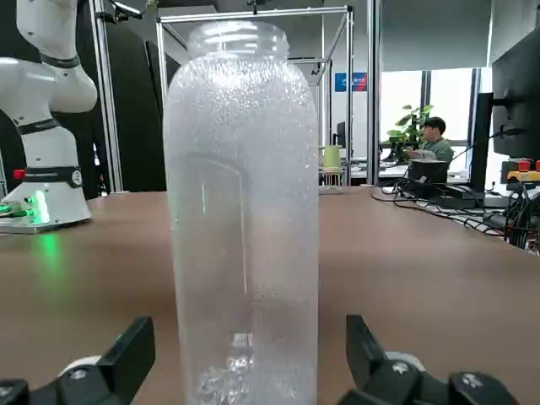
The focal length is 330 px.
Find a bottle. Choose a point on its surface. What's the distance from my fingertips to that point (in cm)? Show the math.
Where the fingertips would meet: pixel (253, 318), depth ≈ 15.6 cm
Bottle: pixel (240, 135), depth ≈ 15.6 cm
Forward = object depth - fingertip depth = 15.6 - 15.6 = 0.0 cm
Right of the fingertips ≈ -0.6 cm
Down from the fingertips ≈ -8.7 cm
Distance = √(forward² + right² + down²) = √(0.0² + (-0.6)² + (-8.7)²) = 8.7 cm
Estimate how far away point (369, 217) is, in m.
0.841
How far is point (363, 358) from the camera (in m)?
0.109
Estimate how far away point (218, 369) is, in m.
0.184
